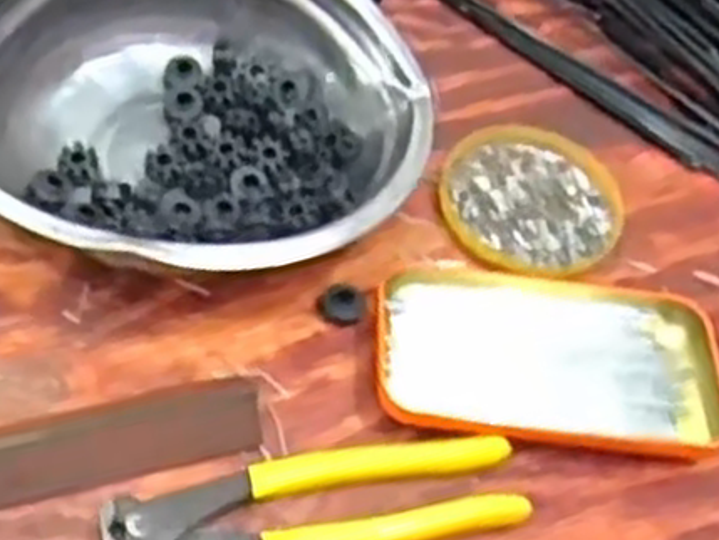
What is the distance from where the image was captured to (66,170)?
54.4 centimetres

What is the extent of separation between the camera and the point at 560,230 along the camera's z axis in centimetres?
59.4

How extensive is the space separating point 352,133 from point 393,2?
0.123m

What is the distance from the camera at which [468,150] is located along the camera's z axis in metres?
0.611

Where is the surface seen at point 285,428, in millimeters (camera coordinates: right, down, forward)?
(-32, 65, 506)

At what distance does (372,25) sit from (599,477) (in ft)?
0.731

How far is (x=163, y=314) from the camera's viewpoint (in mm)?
527

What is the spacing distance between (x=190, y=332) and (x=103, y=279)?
0.154 ft

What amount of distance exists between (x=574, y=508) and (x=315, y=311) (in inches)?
5.26

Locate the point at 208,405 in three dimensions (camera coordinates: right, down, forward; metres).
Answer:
(-0.063, 0.056, 0.501)

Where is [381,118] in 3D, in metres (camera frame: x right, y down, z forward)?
(0.009, -0.073, 0.584)

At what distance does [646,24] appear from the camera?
27.07 inches

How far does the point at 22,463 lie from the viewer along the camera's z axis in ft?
1.553

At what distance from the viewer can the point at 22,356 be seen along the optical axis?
19.78 inches

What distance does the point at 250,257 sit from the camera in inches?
19.94

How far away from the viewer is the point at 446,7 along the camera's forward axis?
26.93 inches

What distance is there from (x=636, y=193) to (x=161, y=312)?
247 mm
